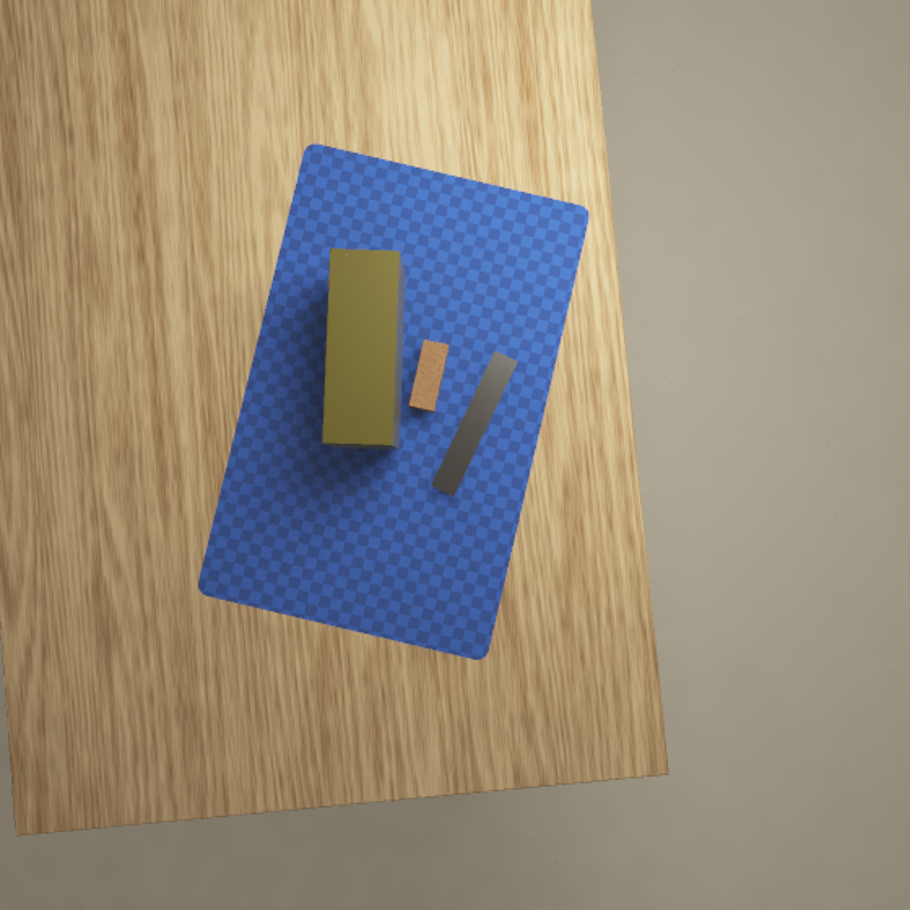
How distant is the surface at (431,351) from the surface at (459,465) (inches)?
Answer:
~6 inches
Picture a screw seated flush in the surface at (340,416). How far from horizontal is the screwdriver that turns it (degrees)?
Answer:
~90 deg
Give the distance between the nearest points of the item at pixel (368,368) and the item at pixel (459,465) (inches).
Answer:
~2 inches
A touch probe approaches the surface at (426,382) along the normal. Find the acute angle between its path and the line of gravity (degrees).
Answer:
~0 deg
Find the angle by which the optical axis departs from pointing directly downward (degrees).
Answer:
~2 deg
